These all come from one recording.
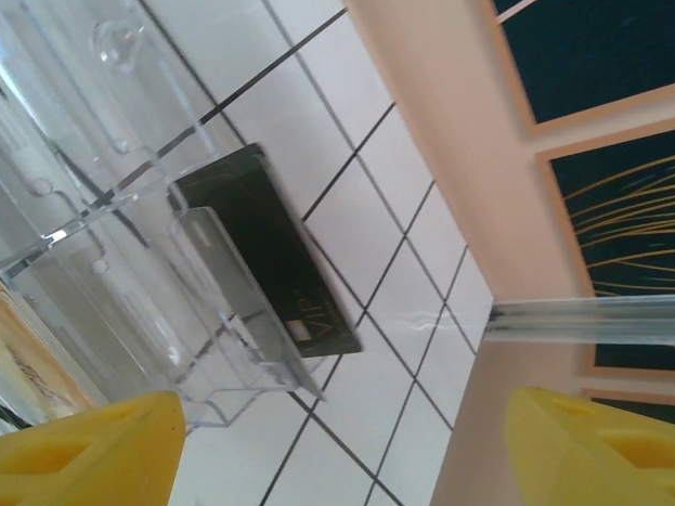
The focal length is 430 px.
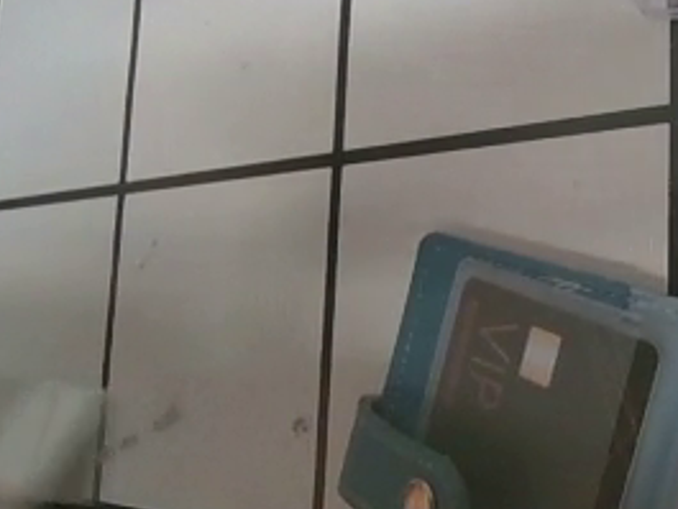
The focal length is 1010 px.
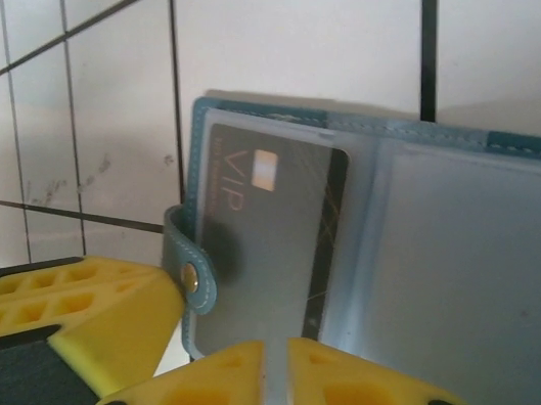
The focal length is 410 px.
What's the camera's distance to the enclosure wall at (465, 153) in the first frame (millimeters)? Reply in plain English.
476 mm from the camera.
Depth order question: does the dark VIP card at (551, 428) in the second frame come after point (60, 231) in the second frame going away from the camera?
Nope.
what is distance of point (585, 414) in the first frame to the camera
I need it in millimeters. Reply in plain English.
Roughly 75 mm from the viewpoint.
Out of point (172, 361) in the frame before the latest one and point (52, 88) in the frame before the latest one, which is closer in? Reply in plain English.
point (172, 361) in the frame before the latest one
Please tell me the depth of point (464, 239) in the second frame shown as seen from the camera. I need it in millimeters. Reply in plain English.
Roughly 233 mm from the viewpoint.
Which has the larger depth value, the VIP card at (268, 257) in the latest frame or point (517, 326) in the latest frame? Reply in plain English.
My answer is the VIP card at (268, 257) in the latest frame.
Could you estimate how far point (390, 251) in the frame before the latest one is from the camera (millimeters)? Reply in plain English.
I'd say 252 mm.
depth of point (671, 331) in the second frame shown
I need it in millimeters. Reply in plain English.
It's roughly 186 mm from the lens.
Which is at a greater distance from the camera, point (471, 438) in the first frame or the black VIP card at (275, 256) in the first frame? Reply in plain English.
Looks like point (471, 438) in the first frame.
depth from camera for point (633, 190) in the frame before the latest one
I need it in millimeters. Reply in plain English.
About 203 mm from the camera.
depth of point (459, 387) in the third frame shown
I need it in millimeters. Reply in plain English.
The depth is 85 mm.
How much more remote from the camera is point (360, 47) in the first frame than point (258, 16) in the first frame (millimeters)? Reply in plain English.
Looks like 93 mm.
